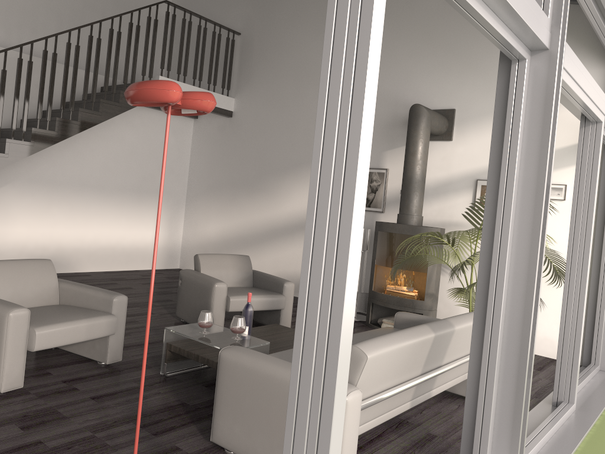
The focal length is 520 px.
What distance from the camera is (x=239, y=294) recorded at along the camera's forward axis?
5069 millimetres

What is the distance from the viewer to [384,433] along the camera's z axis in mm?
3201

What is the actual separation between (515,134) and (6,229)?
6755mm

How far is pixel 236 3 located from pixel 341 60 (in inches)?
320

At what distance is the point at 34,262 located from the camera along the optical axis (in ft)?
13.2

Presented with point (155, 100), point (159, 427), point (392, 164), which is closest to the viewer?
point (155, 100)

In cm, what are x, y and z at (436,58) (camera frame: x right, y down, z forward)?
(167, -184, 651)

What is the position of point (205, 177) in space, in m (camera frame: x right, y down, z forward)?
(-1.68, -0.50, 9.07)

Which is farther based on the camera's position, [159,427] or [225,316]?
[225,316]

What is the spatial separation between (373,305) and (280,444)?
3.96 metres

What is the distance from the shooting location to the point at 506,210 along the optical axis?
261cm

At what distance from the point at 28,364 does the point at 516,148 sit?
3.56 metres

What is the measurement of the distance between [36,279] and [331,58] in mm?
3433

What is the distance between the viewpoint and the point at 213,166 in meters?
8.95

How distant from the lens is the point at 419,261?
5219 millimetres

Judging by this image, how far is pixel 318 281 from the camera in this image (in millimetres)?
1395

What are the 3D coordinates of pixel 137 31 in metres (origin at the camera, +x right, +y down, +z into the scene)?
(-2.29, -2.42, 7.24)

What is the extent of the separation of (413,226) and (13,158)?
4.69 meters

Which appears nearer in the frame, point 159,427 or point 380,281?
point 159,427

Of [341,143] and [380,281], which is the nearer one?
[341,143]

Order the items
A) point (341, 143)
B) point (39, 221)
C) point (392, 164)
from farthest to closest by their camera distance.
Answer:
point (39, 221)
point (392, 164)
point (341, 143)

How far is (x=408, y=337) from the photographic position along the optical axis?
9.05ft

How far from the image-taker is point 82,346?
398cm
